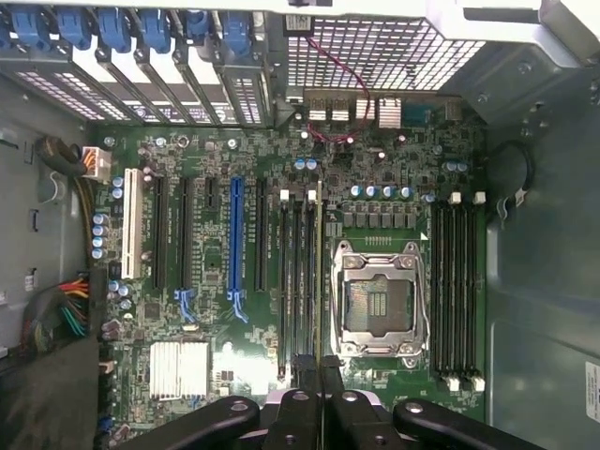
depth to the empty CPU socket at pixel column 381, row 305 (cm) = 30.1
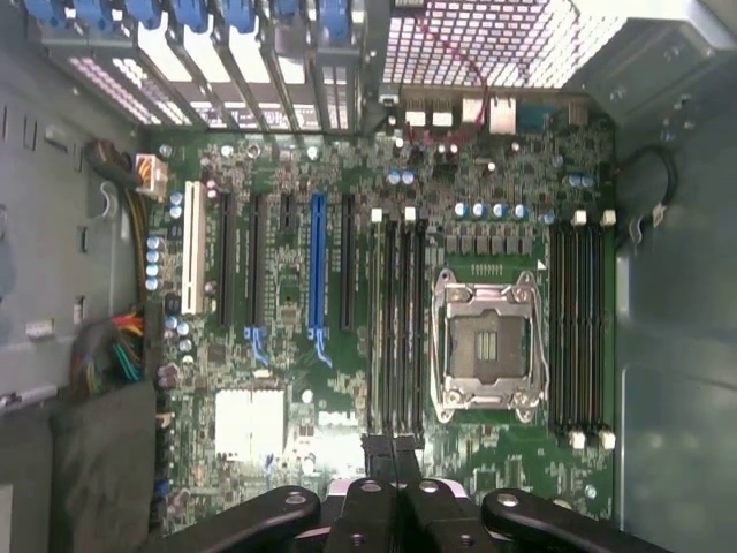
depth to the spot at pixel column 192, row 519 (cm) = 30.2
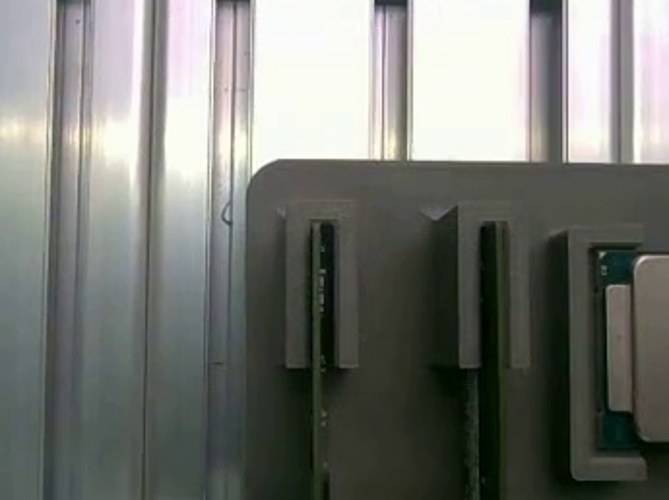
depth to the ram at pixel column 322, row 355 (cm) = 16.1
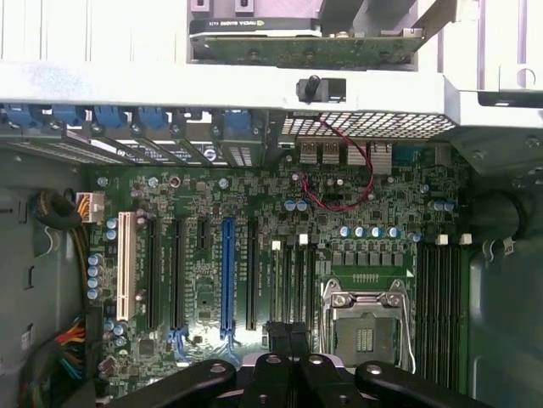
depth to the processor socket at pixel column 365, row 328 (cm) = 28.0
